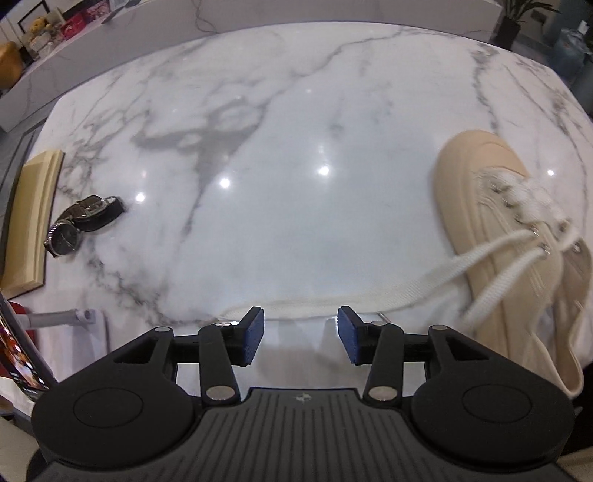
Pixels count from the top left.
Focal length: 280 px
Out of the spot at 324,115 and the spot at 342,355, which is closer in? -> spot at 342,355
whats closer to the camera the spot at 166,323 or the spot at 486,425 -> spot at 486,425
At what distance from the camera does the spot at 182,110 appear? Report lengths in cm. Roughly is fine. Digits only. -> 29
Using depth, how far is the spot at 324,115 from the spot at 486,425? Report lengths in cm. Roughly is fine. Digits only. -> 29
